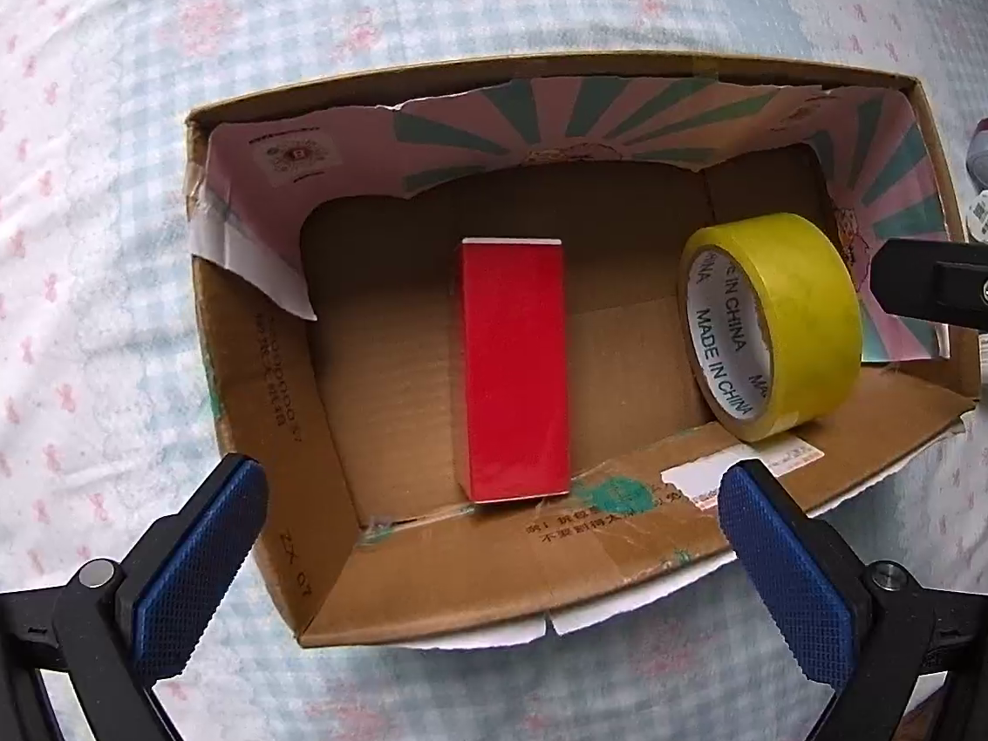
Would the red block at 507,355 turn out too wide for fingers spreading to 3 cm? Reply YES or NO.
YES
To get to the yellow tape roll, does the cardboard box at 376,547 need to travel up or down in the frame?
up
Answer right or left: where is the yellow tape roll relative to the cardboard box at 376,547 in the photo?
right
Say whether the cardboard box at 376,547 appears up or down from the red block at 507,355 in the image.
down
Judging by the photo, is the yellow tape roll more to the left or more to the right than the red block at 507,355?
right
